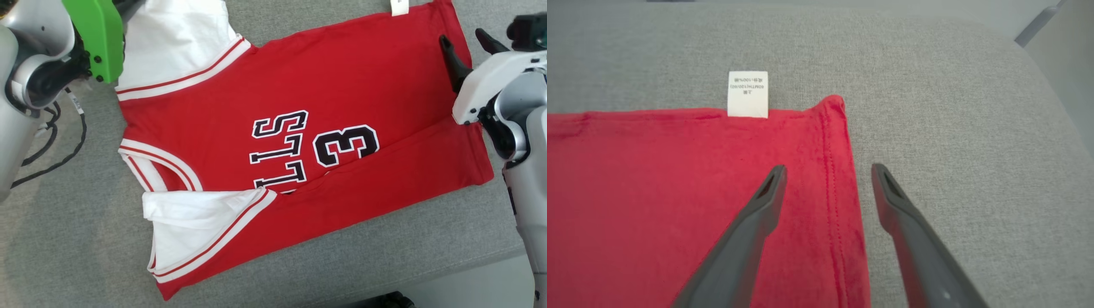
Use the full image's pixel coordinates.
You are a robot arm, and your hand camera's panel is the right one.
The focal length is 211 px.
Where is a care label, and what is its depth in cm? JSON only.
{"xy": [748, 93], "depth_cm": 14.1}
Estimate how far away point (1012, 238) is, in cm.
13.8
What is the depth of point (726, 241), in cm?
6.5
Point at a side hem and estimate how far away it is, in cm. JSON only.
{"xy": [837, 192], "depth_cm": 12.9}
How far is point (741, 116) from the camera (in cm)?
14.2
